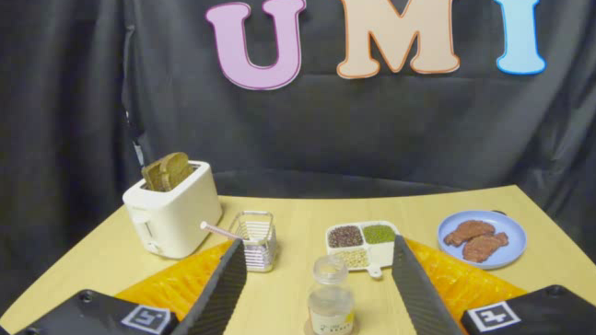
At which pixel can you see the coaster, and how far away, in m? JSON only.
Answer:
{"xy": [310, 333], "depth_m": 0.388}

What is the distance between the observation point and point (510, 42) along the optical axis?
2.127ft

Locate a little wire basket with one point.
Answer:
(257, 239)

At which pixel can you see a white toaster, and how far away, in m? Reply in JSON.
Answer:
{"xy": [172, 207], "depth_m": 0.509}

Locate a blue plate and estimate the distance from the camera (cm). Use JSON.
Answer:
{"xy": [481, 239], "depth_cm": 51.5}

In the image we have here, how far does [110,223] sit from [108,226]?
19mm

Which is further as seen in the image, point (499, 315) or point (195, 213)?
point (195, 213)

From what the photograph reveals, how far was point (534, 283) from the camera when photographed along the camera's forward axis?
1.247ft

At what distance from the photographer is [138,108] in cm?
88.7

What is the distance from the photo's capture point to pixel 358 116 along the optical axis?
81.9 centimetres

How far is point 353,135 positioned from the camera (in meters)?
0.845

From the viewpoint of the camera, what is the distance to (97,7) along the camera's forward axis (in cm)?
65.1

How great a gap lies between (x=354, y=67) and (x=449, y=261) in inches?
29.41

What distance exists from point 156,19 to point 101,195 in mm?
658

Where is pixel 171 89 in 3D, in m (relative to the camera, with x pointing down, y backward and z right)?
(-0.268, -0.872, -0.407)

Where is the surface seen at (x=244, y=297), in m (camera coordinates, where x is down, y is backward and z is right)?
(0.260, -0.473, -0.096)

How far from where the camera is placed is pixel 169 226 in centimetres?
50.9

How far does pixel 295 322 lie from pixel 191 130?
0.734 metres

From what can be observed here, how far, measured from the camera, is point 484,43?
0.669 meters

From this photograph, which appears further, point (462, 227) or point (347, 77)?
point (347, 77)

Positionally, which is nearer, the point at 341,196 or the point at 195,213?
the point at 195,213
